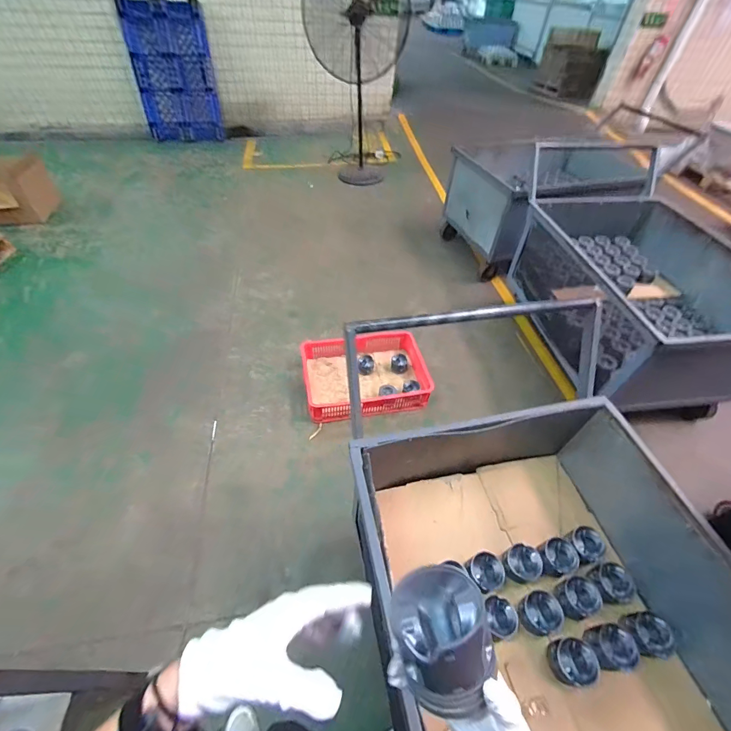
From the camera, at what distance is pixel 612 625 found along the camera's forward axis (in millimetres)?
840

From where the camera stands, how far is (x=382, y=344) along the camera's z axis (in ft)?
6.286

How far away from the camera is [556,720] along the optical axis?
78.7cm

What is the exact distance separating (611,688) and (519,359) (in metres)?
1.315

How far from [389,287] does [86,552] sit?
2111 millimetres

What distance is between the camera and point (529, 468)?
1188 mm

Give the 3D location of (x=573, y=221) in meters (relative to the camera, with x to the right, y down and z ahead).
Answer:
(1.162, -0.805, 1.959)

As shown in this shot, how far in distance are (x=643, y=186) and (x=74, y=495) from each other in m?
3.282

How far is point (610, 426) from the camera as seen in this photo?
101.3cm

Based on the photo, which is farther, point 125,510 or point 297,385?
point 297,385

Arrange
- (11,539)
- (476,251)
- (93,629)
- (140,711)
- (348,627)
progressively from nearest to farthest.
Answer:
(140,711) → (348,627) → (93,629) → (11,539) → (476,251)

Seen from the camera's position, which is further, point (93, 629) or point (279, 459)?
point (279, 459)

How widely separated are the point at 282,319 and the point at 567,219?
69.20 inches

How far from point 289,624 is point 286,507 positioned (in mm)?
1152

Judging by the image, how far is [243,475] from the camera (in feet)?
4.953

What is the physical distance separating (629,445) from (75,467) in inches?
79.31

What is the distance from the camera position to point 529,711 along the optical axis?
78.5cm

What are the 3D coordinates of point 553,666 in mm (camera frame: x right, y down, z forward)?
(445, 712, 826)

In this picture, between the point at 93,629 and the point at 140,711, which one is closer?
the point at 140,711

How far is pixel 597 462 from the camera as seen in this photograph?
1072 millimetres

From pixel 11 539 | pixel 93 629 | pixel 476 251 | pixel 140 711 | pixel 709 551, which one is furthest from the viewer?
pixel 476 251

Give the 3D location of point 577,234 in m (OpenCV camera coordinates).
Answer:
(1.215, -0.747, 2.000)

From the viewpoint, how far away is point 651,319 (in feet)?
5.460
